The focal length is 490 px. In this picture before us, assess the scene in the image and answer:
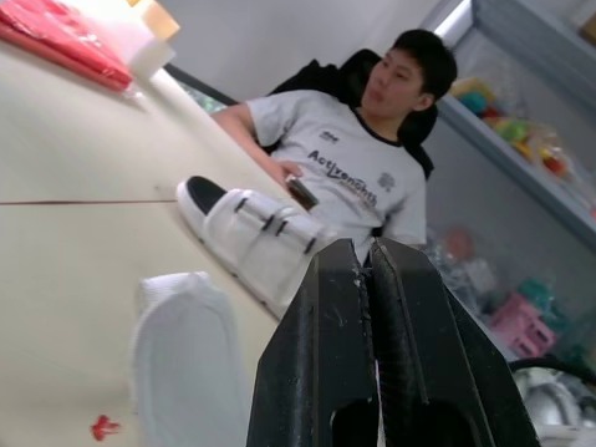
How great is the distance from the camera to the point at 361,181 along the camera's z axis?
1.22 m

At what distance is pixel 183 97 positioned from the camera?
0.75m

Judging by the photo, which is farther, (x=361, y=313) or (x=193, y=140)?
(x=193, y=140)

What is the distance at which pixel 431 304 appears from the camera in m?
0.07

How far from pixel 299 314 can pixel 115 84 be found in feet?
1.75

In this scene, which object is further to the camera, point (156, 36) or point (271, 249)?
point (156, 36)

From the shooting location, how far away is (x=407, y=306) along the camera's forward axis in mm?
70

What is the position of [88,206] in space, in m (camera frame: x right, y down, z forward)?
(-0.138, -0.012, 0.327)

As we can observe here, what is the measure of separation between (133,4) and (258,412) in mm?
677

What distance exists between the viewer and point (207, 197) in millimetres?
429

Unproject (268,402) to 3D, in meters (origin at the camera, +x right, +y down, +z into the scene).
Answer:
(-0.004, 0.023, 0.063)

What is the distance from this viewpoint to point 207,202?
422 millimetres

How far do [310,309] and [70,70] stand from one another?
502 millimetres

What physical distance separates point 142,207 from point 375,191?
0.91 meters

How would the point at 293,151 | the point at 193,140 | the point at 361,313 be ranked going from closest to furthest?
the point at 361,313 → the point at 193,140 → the point at 293,151

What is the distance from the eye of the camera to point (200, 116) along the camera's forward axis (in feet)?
2.43

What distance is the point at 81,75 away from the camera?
50.0cm

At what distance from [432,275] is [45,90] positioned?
428mm

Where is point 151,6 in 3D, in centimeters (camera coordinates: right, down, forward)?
(-18.9, -28.0, 63.2)

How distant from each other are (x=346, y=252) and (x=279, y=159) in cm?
114.1

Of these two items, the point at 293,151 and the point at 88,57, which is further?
the point at 293,151

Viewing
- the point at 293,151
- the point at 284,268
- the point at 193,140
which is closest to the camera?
the point at 284,268

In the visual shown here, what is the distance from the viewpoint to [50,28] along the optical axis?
47.6 centimetres
